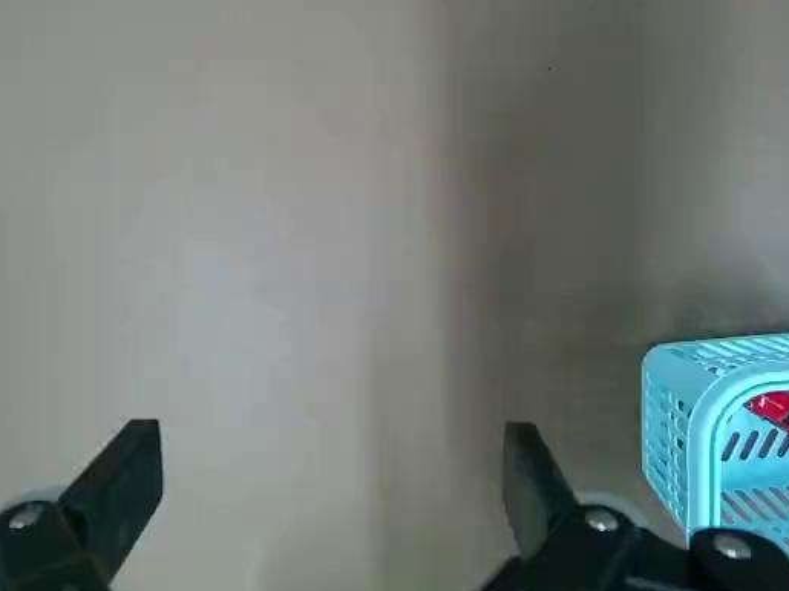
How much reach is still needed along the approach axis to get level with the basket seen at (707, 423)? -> Around 31.4 centimeters to go.
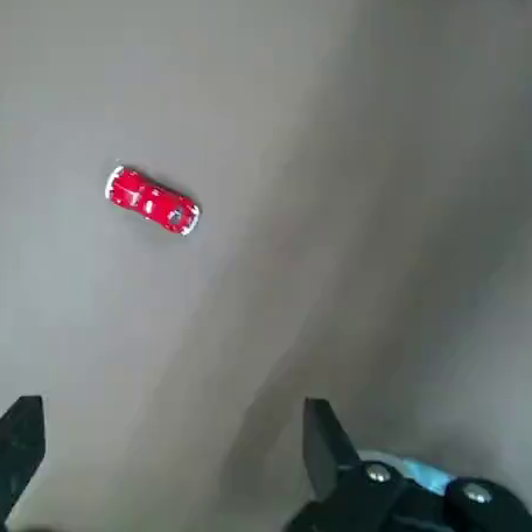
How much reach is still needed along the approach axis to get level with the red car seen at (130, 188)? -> Around 40.6 centimeters to go.
